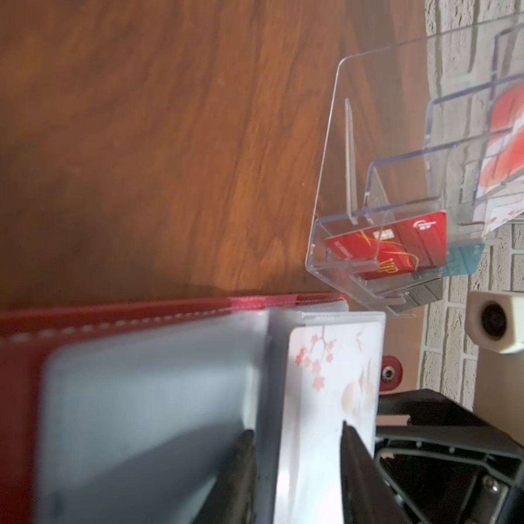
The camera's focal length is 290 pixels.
### Measuring the gap starting at the gripper and ending at the red card at (410, 243), which direction would the ruler point, from the camera's view, right or left?
right

### If the camera swivels sideways, in which direction, left or right, is the red card at (410, 243) lost before it is ever centred?
left

